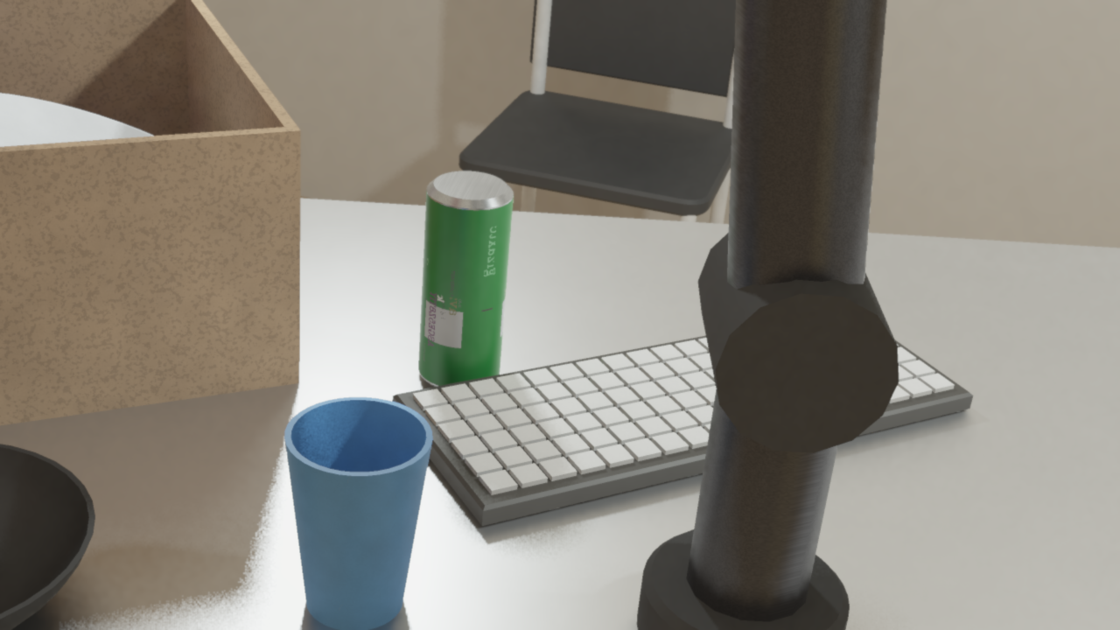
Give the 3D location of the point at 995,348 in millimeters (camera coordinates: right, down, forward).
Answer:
(314, 24, 1045)

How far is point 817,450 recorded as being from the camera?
0.634 metres

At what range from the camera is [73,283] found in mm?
827

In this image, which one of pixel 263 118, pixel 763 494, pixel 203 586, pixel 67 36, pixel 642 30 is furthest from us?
pixel 642 30

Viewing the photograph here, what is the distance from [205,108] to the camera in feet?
3.459

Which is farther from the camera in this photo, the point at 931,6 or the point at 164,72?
the point at 931,6

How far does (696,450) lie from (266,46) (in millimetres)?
2601

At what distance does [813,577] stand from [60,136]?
56.9 centimetres

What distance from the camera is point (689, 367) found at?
0.947m

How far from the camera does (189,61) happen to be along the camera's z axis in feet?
3.568

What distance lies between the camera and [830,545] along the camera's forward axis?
814mm

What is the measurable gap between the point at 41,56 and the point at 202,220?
0.297 metres

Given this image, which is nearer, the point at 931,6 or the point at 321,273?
the point at 321,273

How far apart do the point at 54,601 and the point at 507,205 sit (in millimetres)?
342

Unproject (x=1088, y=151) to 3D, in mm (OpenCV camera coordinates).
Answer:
(1042, -321, 2858)

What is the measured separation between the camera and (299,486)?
0.678 metres

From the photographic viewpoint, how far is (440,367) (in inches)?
36.04
